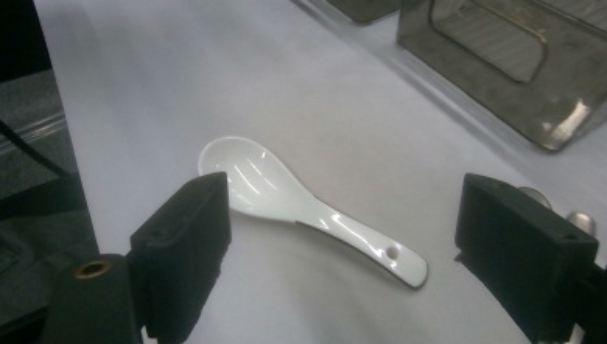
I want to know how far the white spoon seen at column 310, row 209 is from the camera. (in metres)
About 0.188 metres
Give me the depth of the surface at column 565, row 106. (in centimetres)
About 17.8 centimetres
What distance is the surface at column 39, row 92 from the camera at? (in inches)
About 48.8 inches
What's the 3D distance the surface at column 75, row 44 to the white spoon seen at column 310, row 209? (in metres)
About 0.276 metres
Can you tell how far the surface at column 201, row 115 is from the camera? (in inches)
About 9.6 inches
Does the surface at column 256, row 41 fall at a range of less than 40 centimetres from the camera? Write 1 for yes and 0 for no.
1
